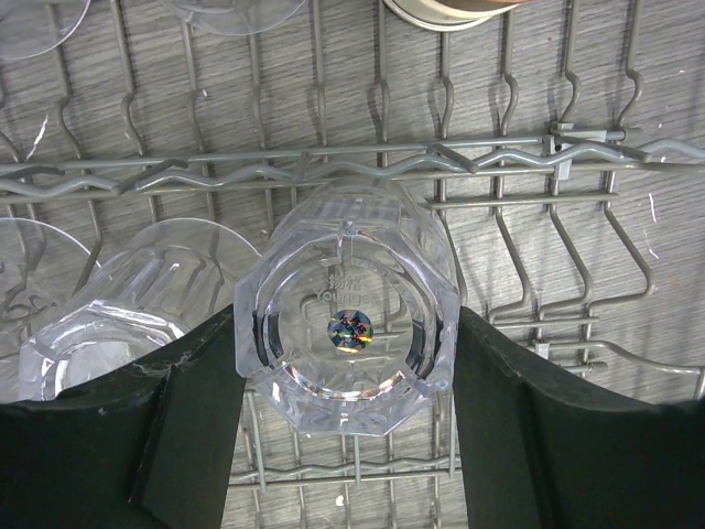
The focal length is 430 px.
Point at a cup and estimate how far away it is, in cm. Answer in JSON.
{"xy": [346, 311], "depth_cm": 12.5}
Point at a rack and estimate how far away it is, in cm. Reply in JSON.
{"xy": [126, 176], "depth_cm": 20.9}
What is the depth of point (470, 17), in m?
0.16
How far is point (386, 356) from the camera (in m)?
0.13
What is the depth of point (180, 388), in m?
0.08
